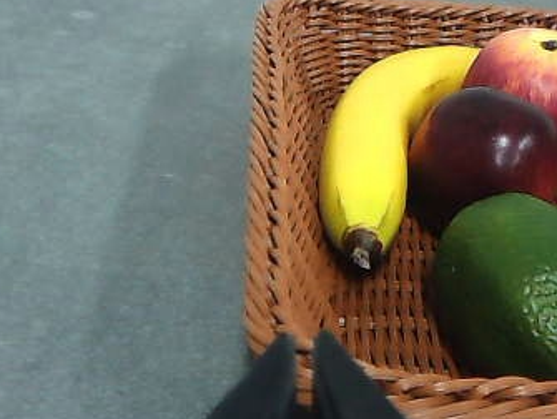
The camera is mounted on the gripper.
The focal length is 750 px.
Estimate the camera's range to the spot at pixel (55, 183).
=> Roughly 0.358 meters.
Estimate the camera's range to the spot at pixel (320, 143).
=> Roughly 0.378 meters.
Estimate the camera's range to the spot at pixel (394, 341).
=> Roughly 0.278 meters.
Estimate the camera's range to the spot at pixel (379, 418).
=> Roughly 0.093 meters.
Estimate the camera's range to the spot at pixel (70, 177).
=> Roughly 0.364 meters.
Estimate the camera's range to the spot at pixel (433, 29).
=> Roughly 0.423 meters.
